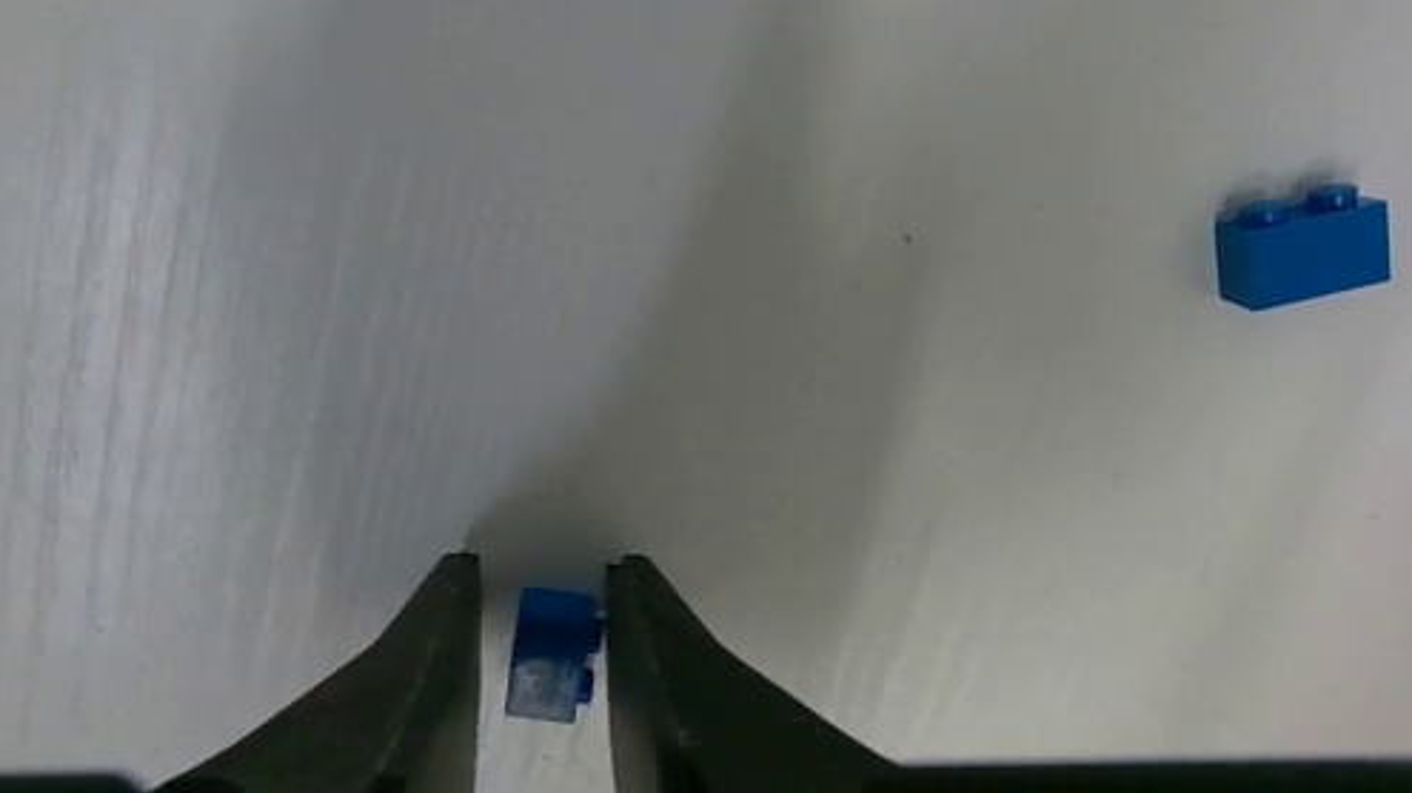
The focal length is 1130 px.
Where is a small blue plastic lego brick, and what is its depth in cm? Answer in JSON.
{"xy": [1319, 246], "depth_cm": 12.8}
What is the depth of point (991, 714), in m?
0.152
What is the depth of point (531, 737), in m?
0.155
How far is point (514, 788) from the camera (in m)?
0.158
